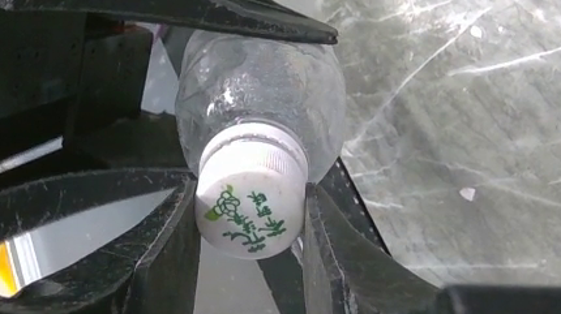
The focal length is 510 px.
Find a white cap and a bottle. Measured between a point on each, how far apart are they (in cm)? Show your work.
White cap: pixel (253, 164), depth ≈ 13.3 cm
Bottle: pixel (258, 100), depth ≈ 16.5 cm
Difference across the image ≈ 1.8 cm
Depth difference = 16.5 - 13.3 = 3.2 cm
Distance = sqrt(difference across the image^2 + depth difference^2) = sqrt(1.8^2 + 3.2^2) = 3.7 cm
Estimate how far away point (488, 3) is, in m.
0.331
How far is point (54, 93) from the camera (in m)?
0.182
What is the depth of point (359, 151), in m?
0.389
